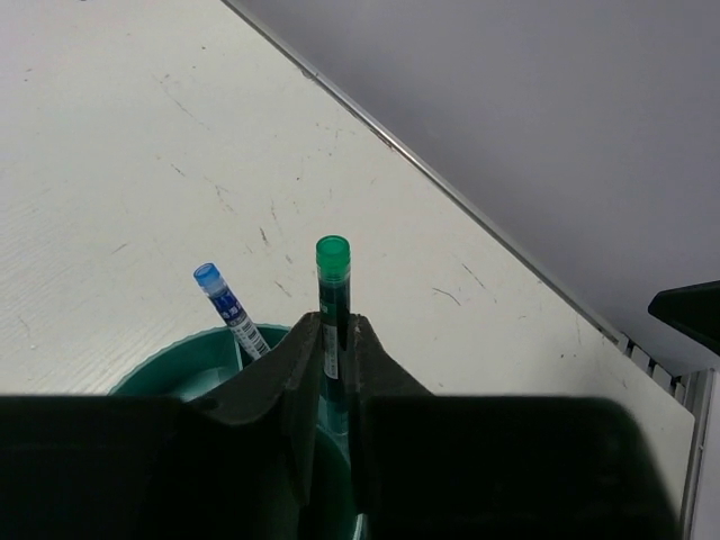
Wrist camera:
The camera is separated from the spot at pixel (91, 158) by 31.1 centimeters.
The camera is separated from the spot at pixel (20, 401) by 3.5 centimeters.
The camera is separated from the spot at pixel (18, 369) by 24.3 centimeters.
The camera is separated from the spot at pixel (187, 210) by 32.0 centimeters.
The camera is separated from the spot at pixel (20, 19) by 33.8 centimeters.
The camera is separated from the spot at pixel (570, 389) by 37.8 centimeters.
